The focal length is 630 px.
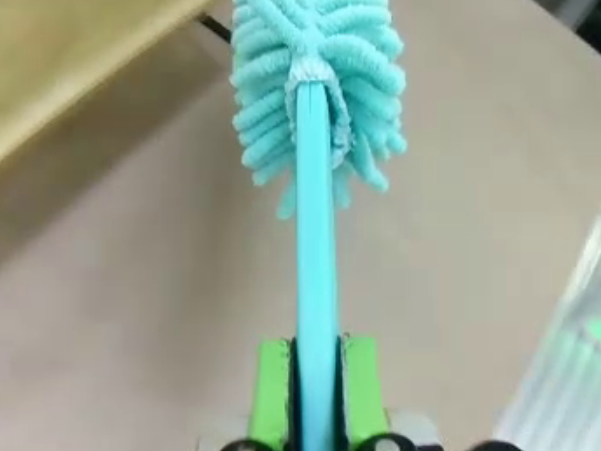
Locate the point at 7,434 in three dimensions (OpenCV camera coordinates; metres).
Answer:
(-0.220, 0.161, 0.429)

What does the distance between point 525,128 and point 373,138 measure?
557mm

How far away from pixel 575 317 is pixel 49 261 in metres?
0.651

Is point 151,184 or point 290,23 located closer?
point 290,23

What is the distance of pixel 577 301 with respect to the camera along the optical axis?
0.805 m

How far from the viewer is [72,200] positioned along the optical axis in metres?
0.527

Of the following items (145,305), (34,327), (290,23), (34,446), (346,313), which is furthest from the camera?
(346,313)

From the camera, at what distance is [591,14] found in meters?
2.100

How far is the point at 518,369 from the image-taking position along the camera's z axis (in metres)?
0.568

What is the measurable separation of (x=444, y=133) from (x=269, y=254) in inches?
9.83

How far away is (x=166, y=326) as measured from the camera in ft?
1.649

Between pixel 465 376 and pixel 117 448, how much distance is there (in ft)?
1.001

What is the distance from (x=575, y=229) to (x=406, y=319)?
0.814 feet

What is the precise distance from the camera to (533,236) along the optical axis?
64.3cm

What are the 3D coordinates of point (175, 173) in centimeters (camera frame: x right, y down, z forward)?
(-11.2, -4.6, 56.4)

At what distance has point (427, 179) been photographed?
25.13 inches

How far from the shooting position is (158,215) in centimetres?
54.3

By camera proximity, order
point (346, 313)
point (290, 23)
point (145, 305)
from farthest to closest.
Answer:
point (346, 313) > point (145, 305) > point (290, 23)

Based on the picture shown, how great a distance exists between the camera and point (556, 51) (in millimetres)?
799

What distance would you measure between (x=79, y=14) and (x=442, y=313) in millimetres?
401

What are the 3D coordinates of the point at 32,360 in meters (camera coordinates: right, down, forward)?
(-0.208, 0.108, 0.459)

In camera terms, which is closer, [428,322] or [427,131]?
[428,322]

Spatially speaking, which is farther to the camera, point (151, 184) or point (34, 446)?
point (151, 184)
